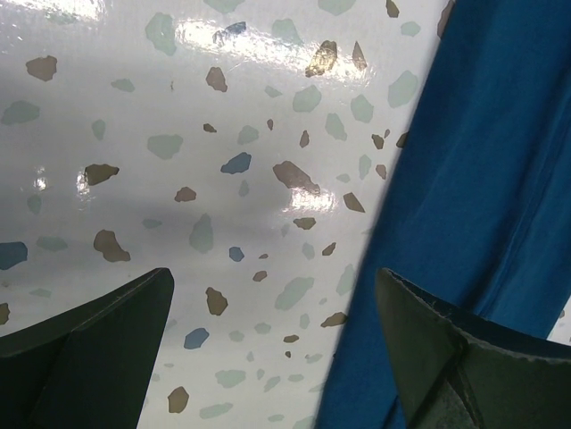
does the gripper need to shift right to line up with the navy cloth at pixel 473,227
Reply YES or NO.
YES
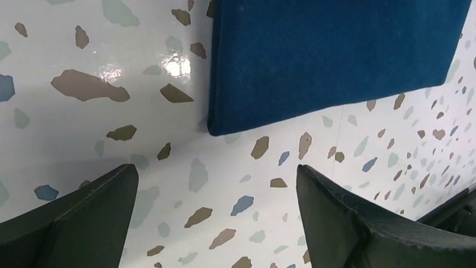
does the gripper need to shift right to line up with the navy cloth at pixel 336,14
Reply YES or NO.
YES
